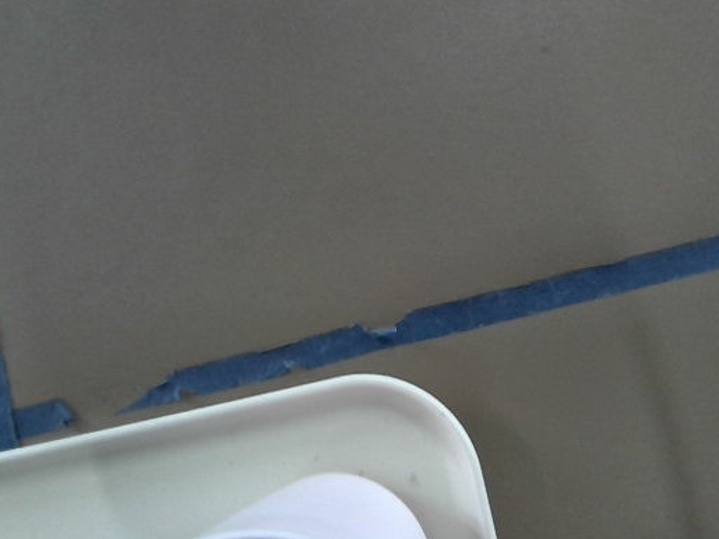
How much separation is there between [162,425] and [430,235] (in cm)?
10.4

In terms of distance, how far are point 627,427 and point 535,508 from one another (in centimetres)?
3.8

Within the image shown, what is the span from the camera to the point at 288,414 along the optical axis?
0.666 ft

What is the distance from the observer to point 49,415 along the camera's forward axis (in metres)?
0.218

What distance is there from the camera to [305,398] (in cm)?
20.1

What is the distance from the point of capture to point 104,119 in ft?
0.724

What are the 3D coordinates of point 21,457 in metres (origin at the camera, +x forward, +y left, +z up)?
(0.212, 0.108, -0.060)

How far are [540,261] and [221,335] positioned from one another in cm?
10.5

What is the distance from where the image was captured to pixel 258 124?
213mm

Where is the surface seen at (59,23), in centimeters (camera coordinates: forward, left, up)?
(22.5, 10.2, 8.4)

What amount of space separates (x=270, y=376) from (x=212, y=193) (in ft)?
0.205

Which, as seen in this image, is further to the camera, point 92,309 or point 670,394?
point 92,309

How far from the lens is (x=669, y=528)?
190 millimetres

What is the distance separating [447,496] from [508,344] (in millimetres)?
50

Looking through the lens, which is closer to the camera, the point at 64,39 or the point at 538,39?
the point at 538,39

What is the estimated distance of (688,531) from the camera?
18.9 cm

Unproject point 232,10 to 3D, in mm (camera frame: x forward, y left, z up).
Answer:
(217, 42, 86)

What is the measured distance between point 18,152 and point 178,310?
0.254ft

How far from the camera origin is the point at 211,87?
0.710ft

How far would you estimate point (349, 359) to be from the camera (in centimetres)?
20.5
